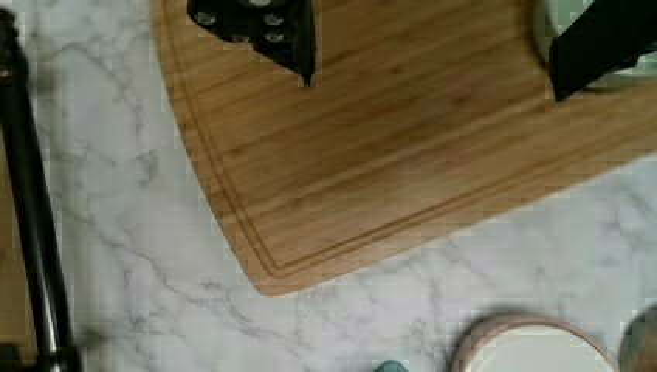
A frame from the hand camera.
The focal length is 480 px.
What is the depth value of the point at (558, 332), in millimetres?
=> 335 millimetres
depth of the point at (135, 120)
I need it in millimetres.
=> 429 millimetres
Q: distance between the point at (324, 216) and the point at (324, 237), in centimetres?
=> 1.8 centimetres
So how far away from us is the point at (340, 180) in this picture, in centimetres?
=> 39.8 centimetres
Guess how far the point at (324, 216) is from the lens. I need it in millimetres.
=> 396 millimetres
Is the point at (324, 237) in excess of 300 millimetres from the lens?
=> yes
